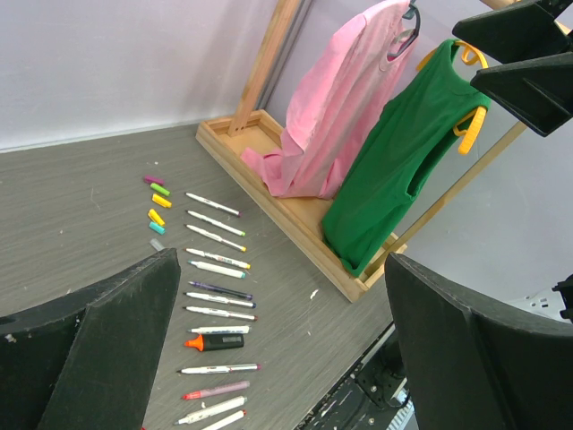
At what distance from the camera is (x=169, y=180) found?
2.541 ft

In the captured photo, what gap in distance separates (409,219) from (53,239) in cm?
79.6

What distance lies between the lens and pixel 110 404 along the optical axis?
9.0 centimetres

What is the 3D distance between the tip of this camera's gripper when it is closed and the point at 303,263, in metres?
0.642

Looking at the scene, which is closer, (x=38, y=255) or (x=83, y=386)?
(x=83, y=386)

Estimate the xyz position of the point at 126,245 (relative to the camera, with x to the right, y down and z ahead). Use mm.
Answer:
(-291, 51, 634)

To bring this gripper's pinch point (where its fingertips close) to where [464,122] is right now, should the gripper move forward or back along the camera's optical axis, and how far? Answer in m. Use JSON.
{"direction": "forward", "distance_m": 0.355}

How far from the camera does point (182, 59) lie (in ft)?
2.629

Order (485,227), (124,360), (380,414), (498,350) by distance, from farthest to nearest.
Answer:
(485,227)
(380,414)
(124,360)
(498,350)

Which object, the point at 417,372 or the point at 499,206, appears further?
the point at 499,206

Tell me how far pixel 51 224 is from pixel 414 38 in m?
0.770

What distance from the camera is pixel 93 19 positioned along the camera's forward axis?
61.2cm

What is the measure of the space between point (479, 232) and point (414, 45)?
449mm

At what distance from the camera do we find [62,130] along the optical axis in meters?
0.721

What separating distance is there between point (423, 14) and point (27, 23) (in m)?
0.749

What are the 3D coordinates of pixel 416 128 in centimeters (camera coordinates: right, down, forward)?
(21.8, -14.8, 58.7)

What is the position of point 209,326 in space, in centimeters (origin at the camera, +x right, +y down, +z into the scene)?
(-13.3, 18.9, 60.2)

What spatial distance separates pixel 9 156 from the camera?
64.8 cm

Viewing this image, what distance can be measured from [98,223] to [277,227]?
0.373 metres

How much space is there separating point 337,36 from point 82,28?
17.76 inches

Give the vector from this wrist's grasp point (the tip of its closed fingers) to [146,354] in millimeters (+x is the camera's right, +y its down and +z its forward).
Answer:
(-43, 28, -37)

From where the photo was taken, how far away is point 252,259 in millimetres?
733

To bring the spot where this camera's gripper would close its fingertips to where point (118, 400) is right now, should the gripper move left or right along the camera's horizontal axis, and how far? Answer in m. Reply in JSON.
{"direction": "left", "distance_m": 0.043}

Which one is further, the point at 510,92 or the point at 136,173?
the point at 136,173

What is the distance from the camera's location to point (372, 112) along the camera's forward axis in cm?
78.8

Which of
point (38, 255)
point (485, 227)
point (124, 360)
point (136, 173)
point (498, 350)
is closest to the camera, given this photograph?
point (498, 350)

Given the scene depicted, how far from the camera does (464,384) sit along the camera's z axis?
0.083 meters
